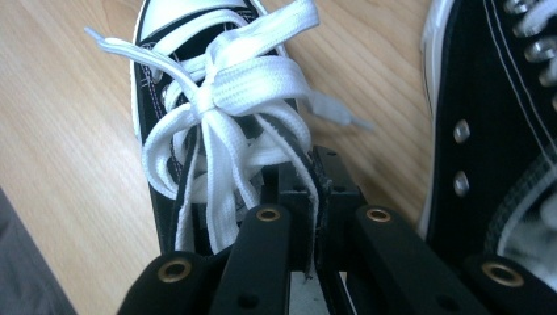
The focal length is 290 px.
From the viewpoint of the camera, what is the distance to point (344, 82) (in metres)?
0.175

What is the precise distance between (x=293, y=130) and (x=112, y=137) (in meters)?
0.138

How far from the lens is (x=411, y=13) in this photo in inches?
7.22

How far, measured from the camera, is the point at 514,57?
0.347 ft

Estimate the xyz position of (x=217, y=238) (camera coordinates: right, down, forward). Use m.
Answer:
(-0.020, 0.027, 0.096)

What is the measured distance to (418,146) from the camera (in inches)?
6.36

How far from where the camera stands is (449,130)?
0.124 m

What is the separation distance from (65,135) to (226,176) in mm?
150

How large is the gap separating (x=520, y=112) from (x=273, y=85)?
0.275ft

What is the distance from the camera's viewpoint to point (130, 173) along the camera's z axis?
0.173 metres

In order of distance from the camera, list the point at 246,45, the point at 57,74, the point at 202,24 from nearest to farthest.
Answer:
the point at 246,45 < the point at 202,24 < the point at 57,74

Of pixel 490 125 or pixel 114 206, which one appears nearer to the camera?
pixel 490 125

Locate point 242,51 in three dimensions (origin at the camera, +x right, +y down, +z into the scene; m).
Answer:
(-0.011, -0.034, 0.092)

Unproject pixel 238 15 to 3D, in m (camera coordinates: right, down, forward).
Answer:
(-0.019, -0.067, 0.135)

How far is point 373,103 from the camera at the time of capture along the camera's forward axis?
0.170 metres

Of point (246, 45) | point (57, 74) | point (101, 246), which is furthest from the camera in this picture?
point (57, 74)

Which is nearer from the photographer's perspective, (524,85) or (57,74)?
(524,85)

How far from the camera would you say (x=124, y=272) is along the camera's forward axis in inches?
6.19

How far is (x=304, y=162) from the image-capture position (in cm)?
9.2

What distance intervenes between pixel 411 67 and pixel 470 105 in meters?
0.067

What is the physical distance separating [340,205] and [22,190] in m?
0.199

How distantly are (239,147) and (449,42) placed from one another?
0.118 metres
